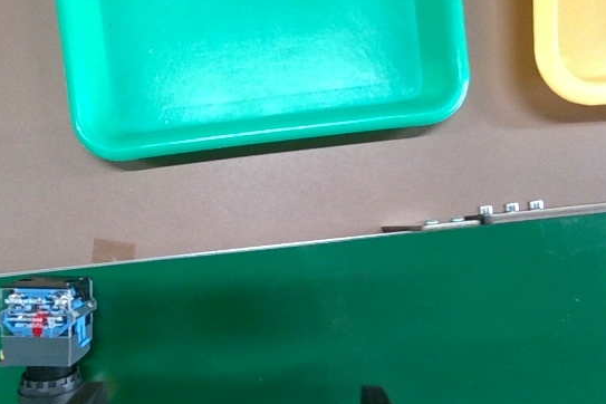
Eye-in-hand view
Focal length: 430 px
If the yellow tray @ <577, 2> were shoved to the right across the picture, would it head toward the middle or the edge?
the edge

If you covered the left half of this photo with your hand, would most of the green tray @ <188, 59> still be visible?
no

